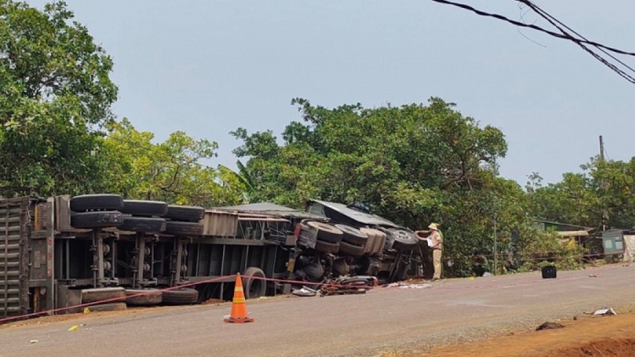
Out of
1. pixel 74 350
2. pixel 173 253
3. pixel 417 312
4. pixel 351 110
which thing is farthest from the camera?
pixel 351 110

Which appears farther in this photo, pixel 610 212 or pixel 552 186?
pixel 552 186

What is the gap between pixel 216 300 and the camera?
17.8 m

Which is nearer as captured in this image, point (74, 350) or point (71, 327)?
point (74, 350)

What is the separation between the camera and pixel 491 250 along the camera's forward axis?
110ft

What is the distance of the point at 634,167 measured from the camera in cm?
5084

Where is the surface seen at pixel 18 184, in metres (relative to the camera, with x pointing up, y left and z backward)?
(-0.18, 8.41, -21.55)

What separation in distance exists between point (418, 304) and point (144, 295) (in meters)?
5.36

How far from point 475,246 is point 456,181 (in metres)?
2.86

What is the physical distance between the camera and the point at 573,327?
11.5 meters

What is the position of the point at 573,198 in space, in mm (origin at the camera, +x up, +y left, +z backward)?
(-1390, -17695, -53145)

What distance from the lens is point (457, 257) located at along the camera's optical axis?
3215 cm

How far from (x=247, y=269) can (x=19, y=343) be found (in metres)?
8.68

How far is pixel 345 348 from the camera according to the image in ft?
31.1

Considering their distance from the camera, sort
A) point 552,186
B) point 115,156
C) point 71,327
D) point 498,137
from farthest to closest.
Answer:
point 552,186 > point 498,137 > point 115,156 > point 71,327

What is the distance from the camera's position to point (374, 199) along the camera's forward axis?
31.0 metres

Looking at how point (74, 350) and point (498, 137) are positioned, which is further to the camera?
point (498, 137)

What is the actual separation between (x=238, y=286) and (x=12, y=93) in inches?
451

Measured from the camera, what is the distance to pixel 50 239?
13.9m

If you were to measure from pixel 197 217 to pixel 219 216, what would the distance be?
1199 mm

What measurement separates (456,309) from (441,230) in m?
17.9

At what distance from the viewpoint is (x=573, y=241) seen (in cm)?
4015

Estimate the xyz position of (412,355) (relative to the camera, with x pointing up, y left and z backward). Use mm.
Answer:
(-2072, -1115, -8963)
